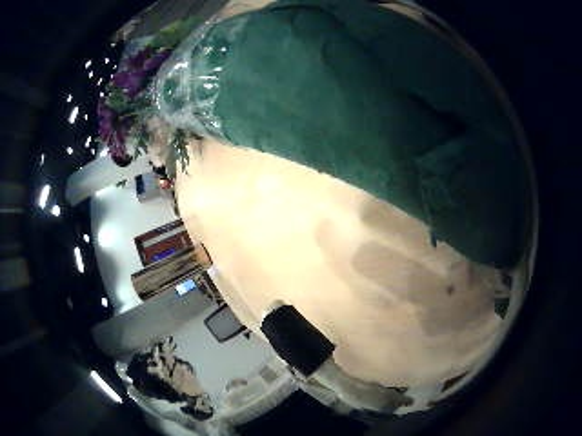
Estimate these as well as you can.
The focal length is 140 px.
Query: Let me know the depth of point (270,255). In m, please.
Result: That's 0.150 meters.
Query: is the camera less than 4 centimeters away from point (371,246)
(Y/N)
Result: N
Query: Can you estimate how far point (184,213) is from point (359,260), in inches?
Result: Estimated: 27.2 inches.
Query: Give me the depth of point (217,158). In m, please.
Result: Point (217,158) sits about 0.163 meters away.
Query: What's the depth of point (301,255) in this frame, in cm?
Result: 11.6 centimeters or so.
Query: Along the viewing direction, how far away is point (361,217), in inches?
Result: 2.9 inches.
